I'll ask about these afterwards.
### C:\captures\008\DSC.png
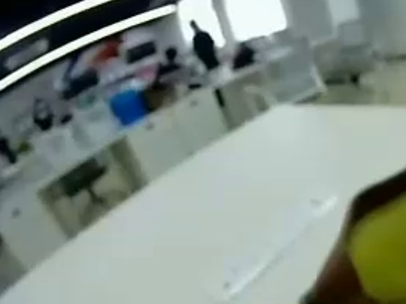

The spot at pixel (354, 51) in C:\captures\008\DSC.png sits 303.2 cm from the camera.
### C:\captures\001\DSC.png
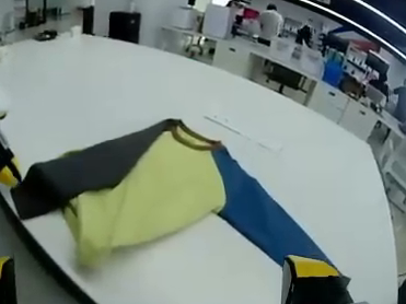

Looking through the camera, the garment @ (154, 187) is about 41.9 cm away.
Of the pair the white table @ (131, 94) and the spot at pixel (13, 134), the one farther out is the white table @ (131, 94).
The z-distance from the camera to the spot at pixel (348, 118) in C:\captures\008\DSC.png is 86.8 cm.
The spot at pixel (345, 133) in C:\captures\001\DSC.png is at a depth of 99.7 cm.
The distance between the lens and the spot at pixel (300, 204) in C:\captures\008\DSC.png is 57.9 cm.
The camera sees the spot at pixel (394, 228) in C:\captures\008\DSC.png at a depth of 13.1 cm.
